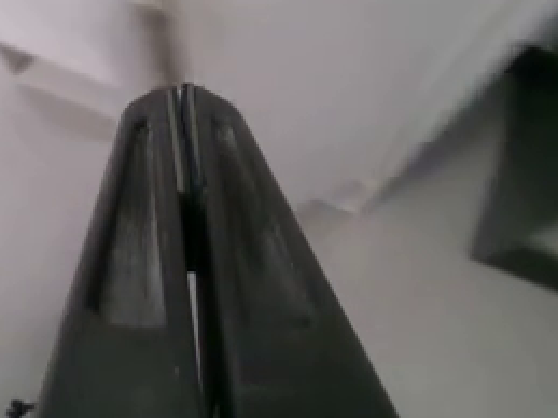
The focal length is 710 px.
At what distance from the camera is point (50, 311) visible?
38.93 inches

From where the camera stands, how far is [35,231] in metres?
1.01

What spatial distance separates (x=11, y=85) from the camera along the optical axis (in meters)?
1.03

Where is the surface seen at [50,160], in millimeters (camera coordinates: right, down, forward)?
(-346, -73, 1024)

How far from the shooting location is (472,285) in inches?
41.29

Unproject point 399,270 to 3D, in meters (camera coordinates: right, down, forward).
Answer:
(0.158, 0.081, 1.038)

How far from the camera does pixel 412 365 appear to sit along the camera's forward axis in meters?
1.02

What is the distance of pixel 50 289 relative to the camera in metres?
1.00

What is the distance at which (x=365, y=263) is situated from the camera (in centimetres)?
103.5

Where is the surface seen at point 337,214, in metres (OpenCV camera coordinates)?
(0.076, 0.005, 1.047)

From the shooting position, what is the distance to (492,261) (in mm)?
1027

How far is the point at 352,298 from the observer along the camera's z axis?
1.02m
